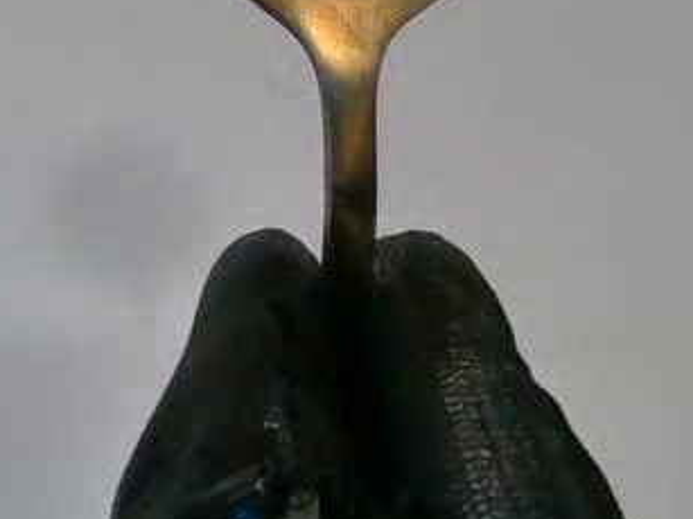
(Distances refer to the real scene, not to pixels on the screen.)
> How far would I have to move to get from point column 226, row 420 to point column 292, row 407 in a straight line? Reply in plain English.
Point column 292, row 407 lies at a distance from point column 226, row 420 of about 0.005 m.
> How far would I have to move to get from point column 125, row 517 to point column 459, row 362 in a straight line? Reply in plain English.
Point column 459, row 362 lies at a distance from point column 125, row 517 of about 0.028 m.
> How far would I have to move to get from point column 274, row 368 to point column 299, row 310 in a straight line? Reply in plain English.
Point column 299, row 310 lies at a distance from point column 274, row 368 of about 0.012 m.
